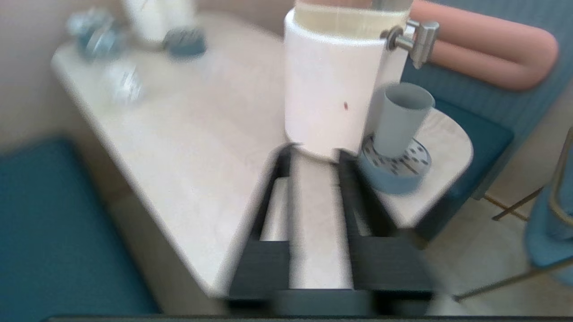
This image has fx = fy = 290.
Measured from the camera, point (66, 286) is 69.3 centimeters away.
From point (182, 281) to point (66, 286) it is 51.7 centimeters.
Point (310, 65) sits 47.7 centimeters from the camera.
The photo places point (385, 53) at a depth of 44.0 centimeters.
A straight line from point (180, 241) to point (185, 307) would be 79.0 centimeters long.
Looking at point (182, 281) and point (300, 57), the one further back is point (182, 281).
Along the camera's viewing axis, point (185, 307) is 109.4 centimeters out.
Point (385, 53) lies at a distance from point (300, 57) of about 13.5 centimeters.
